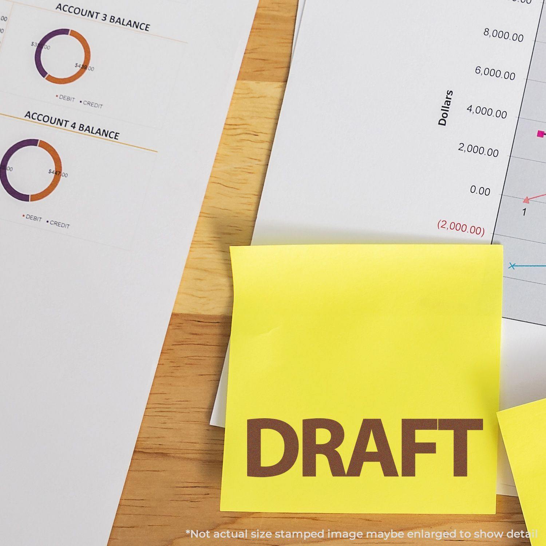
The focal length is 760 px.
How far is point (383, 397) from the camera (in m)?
0.208
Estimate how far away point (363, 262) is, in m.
0.210
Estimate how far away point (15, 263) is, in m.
0.215
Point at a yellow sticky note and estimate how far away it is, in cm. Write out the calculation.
Position in the image: (362, 380)
Endpoints: (222, 476), (500, 284)
Size in the image = √((500 - 222)² + (476 - 284)²) = 338 px
Real size ≈ 9.3 cm
Depth = focal length · real size / size in the image = 760 · 9.3 / 338 = 20.9 cm
